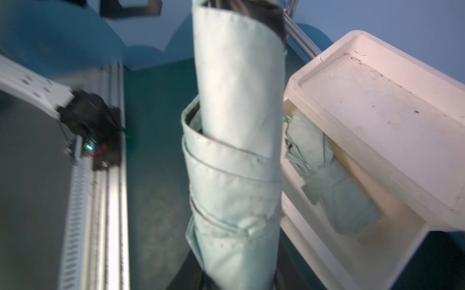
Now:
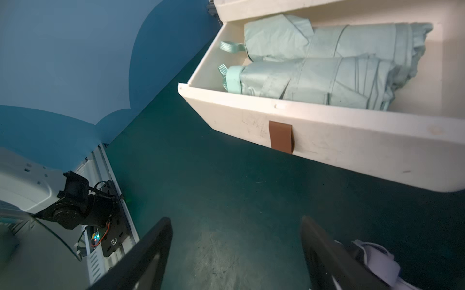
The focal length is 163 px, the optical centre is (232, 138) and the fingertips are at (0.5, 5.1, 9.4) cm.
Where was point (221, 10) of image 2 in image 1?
[290, 92]
